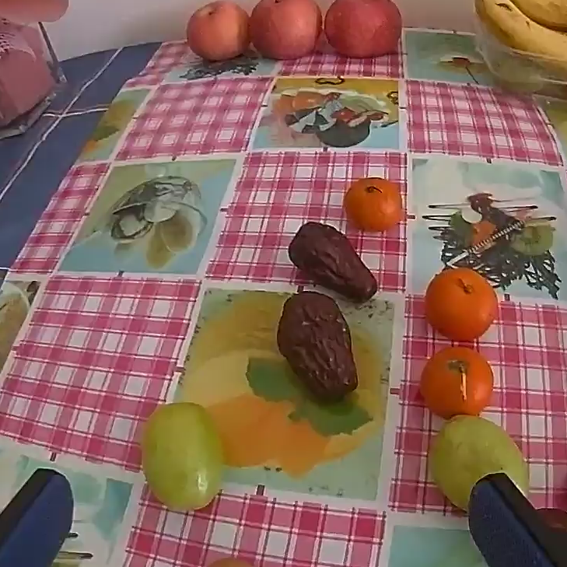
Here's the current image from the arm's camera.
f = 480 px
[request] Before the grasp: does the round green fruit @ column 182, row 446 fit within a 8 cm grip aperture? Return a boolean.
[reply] True
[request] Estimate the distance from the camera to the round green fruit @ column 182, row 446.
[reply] About 20.7 cm
